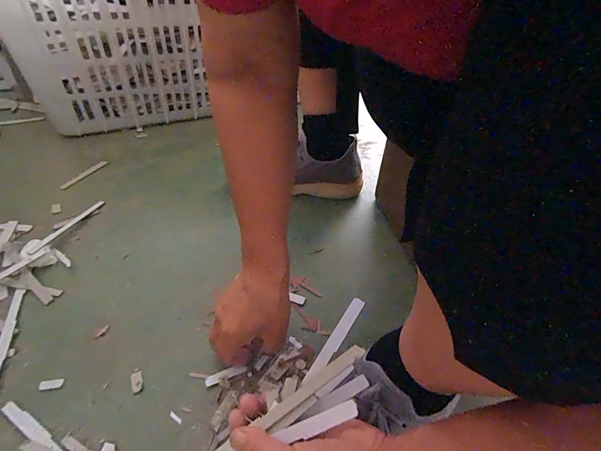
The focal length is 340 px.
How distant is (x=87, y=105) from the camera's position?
27.49 inches

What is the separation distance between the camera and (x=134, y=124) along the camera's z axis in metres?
0.766

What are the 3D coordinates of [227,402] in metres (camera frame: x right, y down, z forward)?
(-0.075, 0.183, 0.348)

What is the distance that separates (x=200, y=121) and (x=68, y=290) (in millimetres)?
500

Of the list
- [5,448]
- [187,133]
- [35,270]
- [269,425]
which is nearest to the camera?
[269,425]

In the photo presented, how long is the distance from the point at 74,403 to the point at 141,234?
253 millimetres

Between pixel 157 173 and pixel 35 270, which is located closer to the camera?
pixel 35 270

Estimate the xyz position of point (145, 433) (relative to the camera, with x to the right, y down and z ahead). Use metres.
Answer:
(-0.151, 0.202, 0.327)

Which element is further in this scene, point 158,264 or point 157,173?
point 157,173

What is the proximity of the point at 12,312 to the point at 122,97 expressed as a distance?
1.585 ft

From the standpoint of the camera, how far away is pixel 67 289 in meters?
0.446

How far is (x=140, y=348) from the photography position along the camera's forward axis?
0.389m

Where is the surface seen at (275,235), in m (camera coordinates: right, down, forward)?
(-0.025, 0.010, 0.338)

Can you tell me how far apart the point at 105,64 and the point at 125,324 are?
1.730ft

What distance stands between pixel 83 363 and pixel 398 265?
1.370 feet

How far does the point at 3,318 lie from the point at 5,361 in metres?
0.069

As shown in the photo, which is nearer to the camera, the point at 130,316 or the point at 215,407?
the point at 215,407

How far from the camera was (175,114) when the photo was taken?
30.87 inches

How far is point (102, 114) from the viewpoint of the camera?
72.3 centimetres

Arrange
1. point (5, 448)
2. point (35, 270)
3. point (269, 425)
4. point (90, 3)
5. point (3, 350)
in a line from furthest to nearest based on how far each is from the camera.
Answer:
1. point (90, 3)
2. point (35, 270)
3. point (3, 350)
4. point (5, 448)
5. point (269, 425)

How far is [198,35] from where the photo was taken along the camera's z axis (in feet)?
2.246

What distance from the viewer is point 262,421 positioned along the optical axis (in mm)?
265

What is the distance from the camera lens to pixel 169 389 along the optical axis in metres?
0.359
